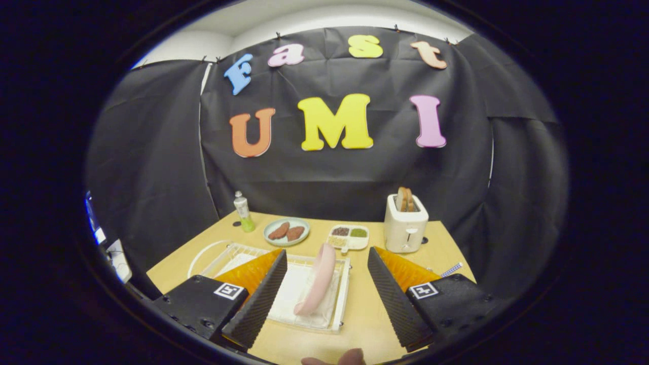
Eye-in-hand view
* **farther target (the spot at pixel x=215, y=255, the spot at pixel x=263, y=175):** the spot at pixel x=263, y=175
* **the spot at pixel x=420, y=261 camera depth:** 0.43 meters
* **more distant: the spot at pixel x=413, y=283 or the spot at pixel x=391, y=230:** the spot at pixel x=391, y=230
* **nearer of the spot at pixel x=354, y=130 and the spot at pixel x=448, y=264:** the spot at pixel x=448, y=264
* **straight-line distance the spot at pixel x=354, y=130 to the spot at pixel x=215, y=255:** 0.86 meters
